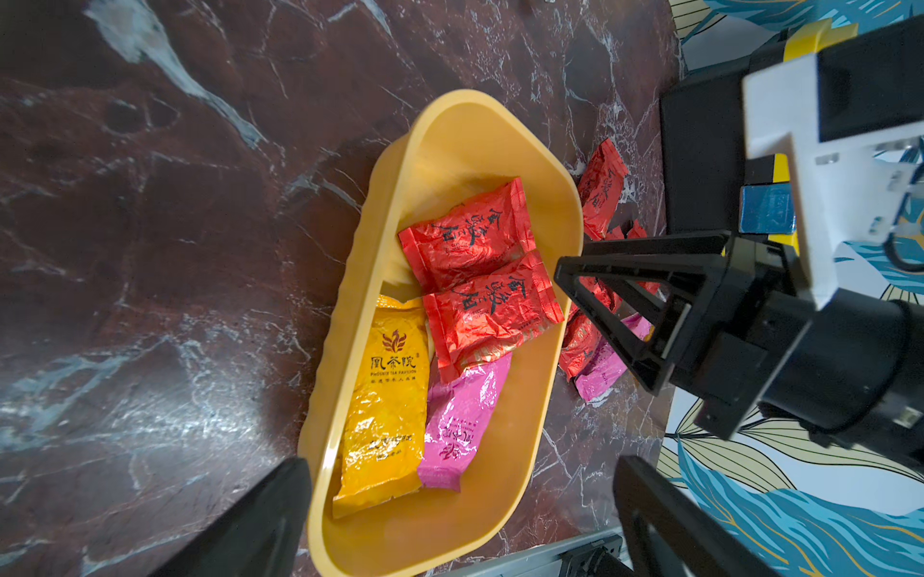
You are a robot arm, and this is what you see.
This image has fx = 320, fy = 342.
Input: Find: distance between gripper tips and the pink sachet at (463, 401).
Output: 13.8 centimeters.
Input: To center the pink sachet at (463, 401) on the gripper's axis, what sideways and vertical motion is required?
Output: Right: 0.3 centimeters; down: 8.4 centimeters.
